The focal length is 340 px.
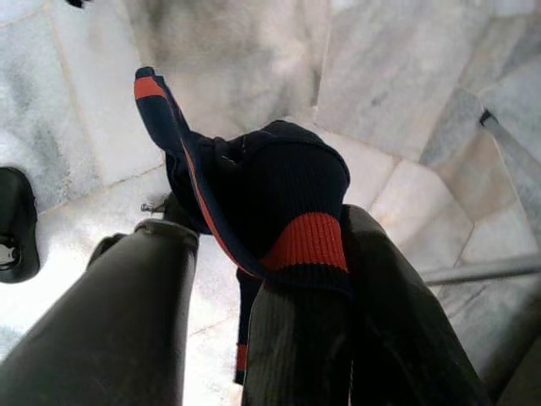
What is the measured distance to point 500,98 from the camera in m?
0.701

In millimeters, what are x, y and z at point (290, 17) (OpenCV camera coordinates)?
(34, -315, 590)

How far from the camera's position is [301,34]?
59.9cm

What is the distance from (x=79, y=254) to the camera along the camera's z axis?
0.599 metres

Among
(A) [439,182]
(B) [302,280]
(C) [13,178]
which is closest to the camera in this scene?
(B) [302,280]

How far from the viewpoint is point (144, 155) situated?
58.7 cm

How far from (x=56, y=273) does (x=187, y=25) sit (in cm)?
48.0

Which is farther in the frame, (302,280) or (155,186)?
(155,186)

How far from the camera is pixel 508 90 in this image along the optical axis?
2.298 feet

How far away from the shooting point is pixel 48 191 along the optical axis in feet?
1.877

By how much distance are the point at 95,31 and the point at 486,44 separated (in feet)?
2.351

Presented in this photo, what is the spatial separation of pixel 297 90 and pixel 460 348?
1.960 feet

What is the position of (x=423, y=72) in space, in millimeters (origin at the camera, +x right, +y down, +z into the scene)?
(295, -245, 657)

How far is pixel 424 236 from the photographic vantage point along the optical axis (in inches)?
28.92

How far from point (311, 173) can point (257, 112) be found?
550 millimetres

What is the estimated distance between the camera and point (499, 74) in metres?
0.689

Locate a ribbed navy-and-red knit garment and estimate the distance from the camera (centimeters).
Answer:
[270,194], 7.7 centimeters

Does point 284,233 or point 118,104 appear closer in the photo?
point 284,233
